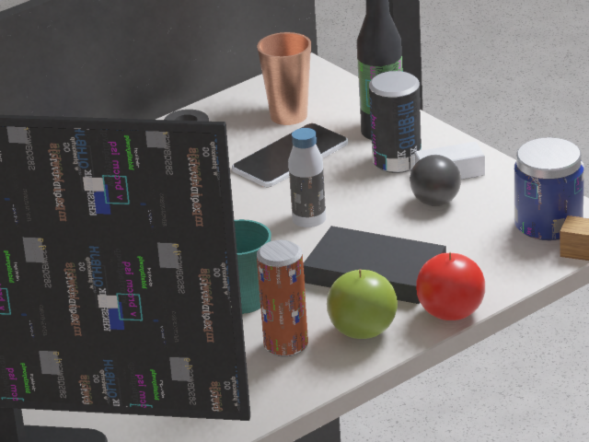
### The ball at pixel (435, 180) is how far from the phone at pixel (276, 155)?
roughly 26 cm

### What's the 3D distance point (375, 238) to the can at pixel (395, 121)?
roughly 21 cm

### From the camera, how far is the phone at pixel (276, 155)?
roughly 307 cm

